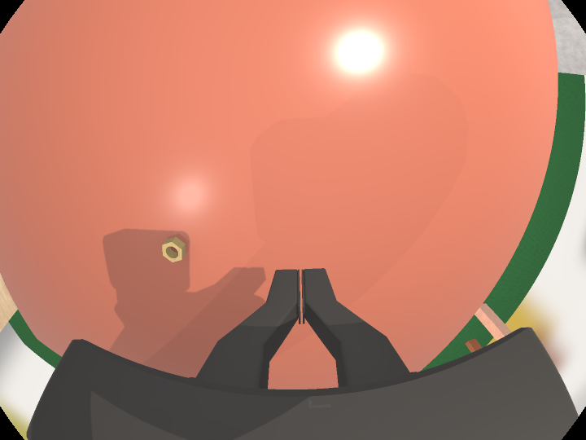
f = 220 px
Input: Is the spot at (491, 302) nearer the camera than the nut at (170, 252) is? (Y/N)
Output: N.
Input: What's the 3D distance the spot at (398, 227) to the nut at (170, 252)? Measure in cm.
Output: roughly 14.7 cm
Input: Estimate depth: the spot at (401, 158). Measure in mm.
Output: Its depth is about 113 mm.
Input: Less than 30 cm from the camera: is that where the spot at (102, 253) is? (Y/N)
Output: Y.
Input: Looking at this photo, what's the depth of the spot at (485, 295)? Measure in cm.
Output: Around 20.0 cm.
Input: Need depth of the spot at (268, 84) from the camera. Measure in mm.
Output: The spot at (268, 84) sits about 90 mm away.
